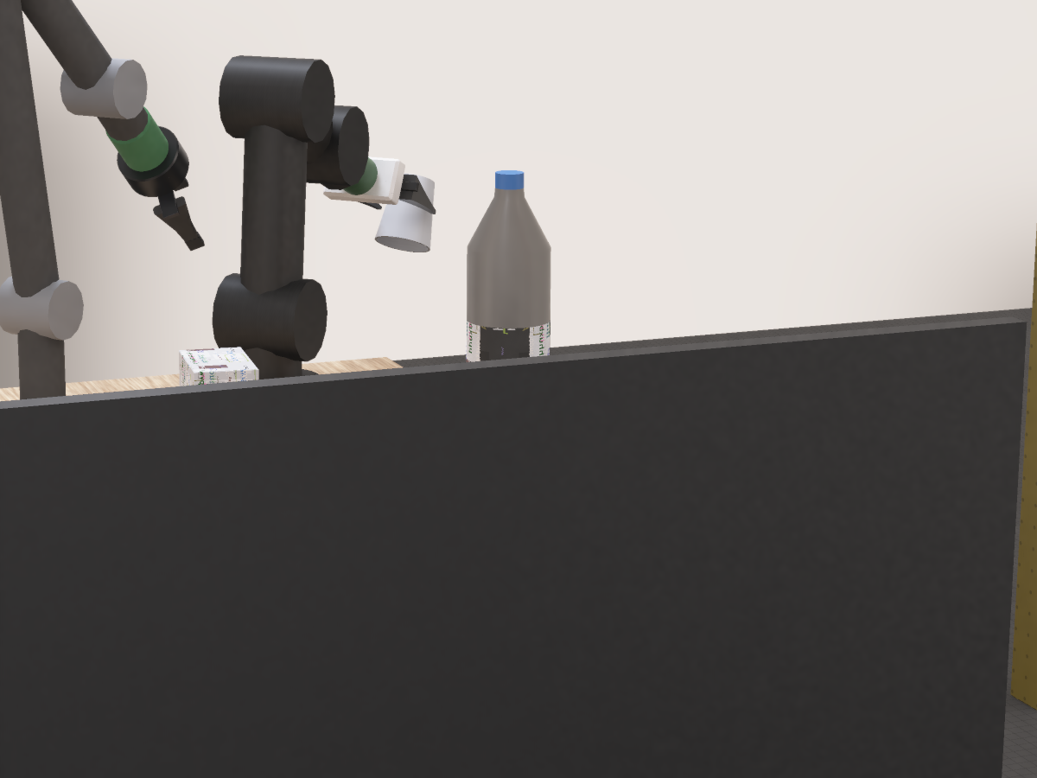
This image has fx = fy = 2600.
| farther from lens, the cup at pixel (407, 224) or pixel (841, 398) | The cup at pixel (407, 224). |
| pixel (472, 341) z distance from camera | 2.7 m. |
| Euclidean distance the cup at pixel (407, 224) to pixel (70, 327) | 0.6 m. |
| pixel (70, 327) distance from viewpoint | 2.8 m. |
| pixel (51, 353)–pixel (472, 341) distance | 0.5 m. |
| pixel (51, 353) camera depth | 2.8 m. |
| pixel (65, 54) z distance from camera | 2.8 m. |
